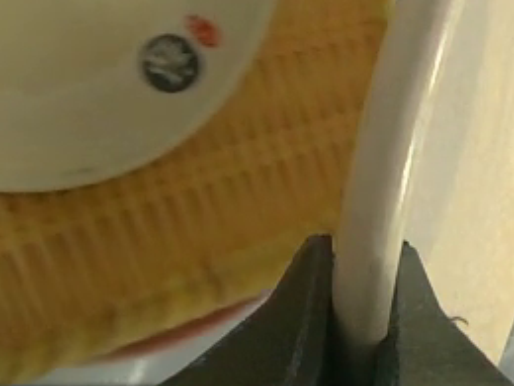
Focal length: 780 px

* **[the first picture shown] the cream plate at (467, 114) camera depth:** 19 cm
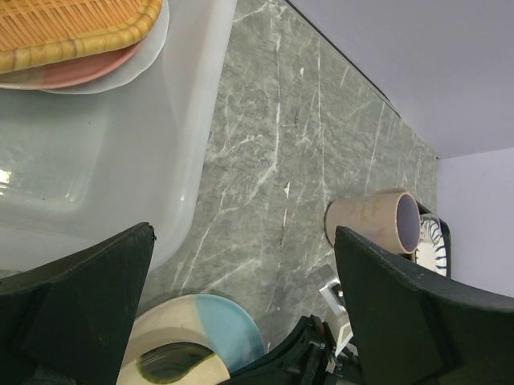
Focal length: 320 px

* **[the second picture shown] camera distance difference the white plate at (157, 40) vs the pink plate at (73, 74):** 5 cm
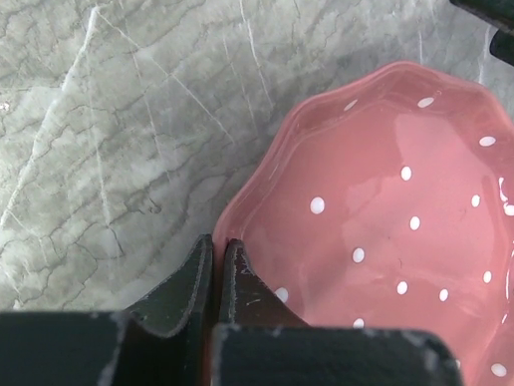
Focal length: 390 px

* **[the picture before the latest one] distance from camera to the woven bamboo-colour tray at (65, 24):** 20 cm
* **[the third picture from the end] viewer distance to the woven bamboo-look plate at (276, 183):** 24 cm
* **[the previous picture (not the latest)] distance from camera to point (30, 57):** 18 cm
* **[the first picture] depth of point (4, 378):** 19 cm
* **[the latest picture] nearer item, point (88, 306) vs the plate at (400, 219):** Point (88, 306)
